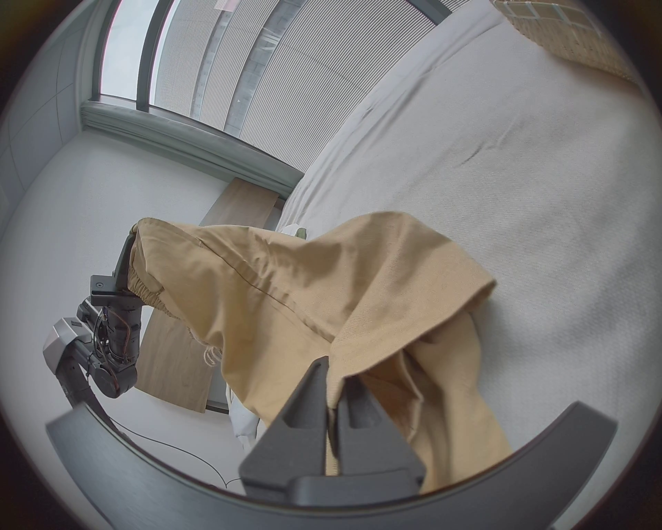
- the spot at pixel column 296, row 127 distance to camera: 39.4 inches.
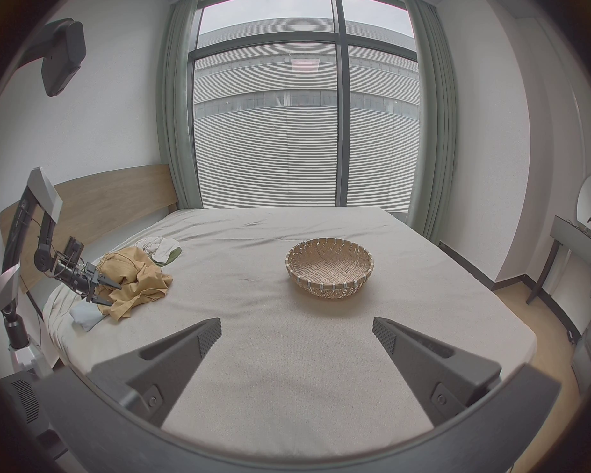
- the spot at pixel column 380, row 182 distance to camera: 54.2 inches.
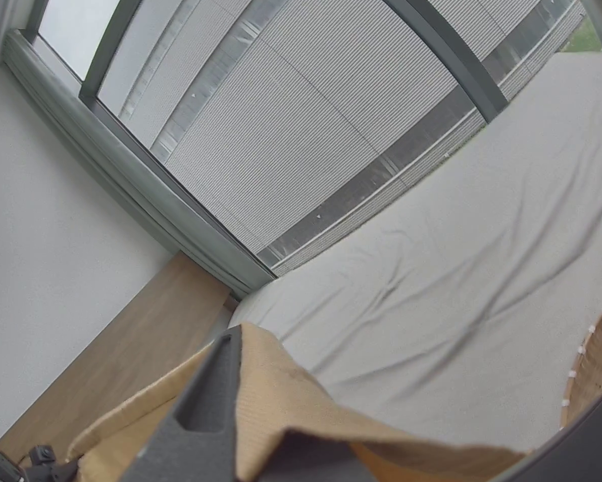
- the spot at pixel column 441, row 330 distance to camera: 21.0 inches.
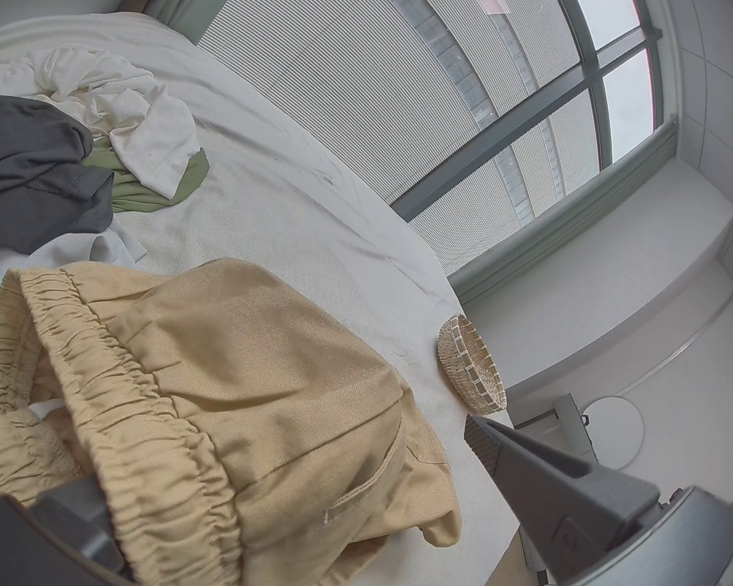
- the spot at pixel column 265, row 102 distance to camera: 27.5 inches.
